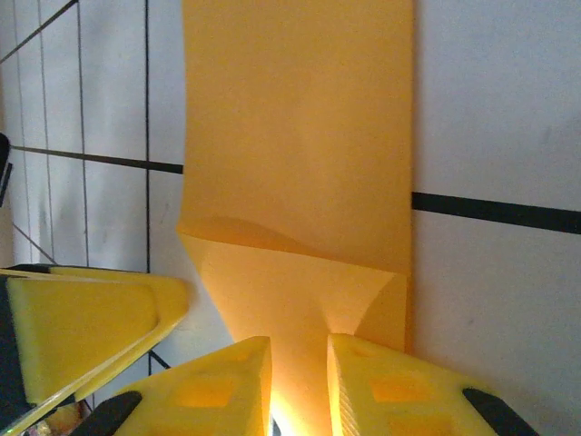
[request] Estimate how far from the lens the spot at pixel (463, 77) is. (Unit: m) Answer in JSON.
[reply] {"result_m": 0.073}
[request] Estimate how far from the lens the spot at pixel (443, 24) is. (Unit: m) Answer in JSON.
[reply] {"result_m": 0.075}
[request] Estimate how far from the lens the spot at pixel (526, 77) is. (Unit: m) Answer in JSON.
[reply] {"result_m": 0.065}
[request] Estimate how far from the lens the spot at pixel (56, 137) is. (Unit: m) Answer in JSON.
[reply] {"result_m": 0.288}
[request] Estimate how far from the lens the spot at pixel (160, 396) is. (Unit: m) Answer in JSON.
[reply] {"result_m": 0.063}
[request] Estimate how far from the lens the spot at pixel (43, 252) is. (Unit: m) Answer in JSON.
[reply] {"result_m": 0.361}
